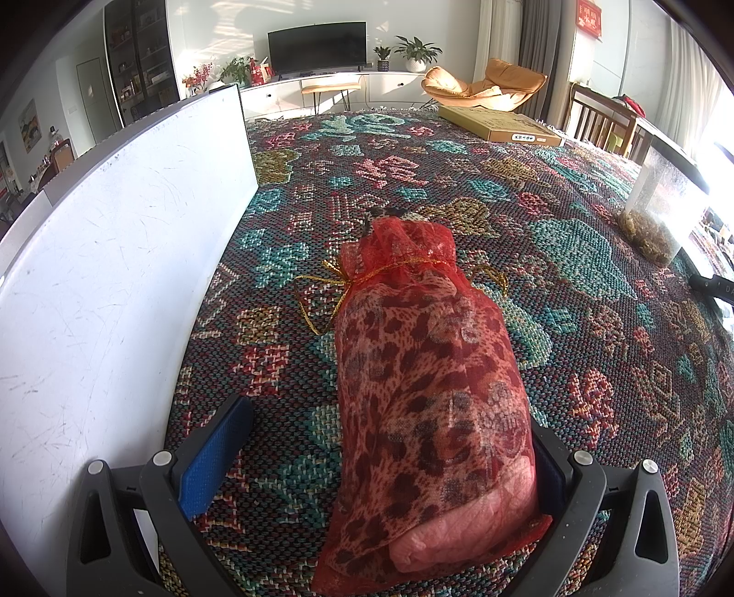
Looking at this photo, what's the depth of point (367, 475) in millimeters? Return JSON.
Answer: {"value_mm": 67}
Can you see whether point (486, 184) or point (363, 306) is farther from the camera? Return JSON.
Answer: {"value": "point (486, 184)"}
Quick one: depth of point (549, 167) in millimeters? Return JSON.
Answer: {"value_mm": 275}
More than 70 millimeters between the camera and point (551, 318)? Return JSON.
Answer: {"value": true}
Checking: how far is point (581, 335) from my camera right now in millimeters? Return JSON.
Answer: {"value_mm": 131}
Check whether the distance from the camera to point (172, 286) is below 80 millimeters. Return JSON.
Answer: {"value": false}
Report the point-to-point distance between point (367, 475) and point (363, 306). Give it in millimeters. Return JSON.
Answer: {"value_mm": 53}
